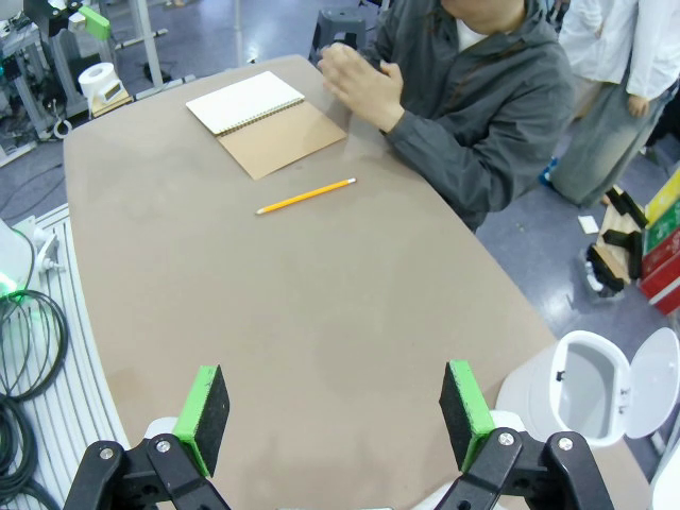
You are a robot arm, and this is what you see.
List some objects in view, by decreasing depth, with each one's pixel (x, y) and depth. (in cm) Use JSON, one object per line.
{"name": "dark plastic stool", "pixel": [346, 26], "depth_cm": 185.7}
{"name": "yellow box", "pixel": [669, 193], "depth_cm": 183.6}
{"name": "green box", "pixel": [668, 222], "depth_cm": 170.5}
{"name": "red box", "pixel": [664, 275], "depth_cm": 156.2}
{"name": "red box", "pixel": [670, 245], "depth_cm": 152.9}
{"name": "white tape roll", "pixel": [92, 80], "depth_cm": 145.8}
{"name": "spiral notebook", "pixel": [265, 123], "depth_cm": 70.3}
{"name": "white trash bin", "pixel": [583, 384], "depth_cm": 42.7}

